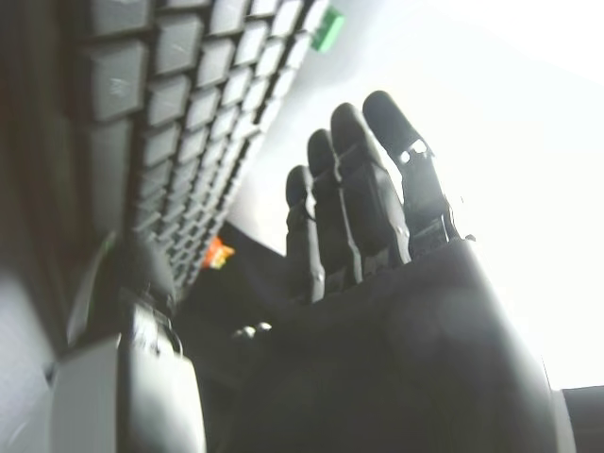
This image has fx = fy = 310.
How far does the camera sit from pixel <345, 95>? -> The depth is 40.7 cm.
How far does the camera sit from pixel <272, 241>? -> 60.0 cm.
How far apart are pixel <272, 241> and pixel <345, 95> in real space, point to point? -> That's roughly 30.0 cm.
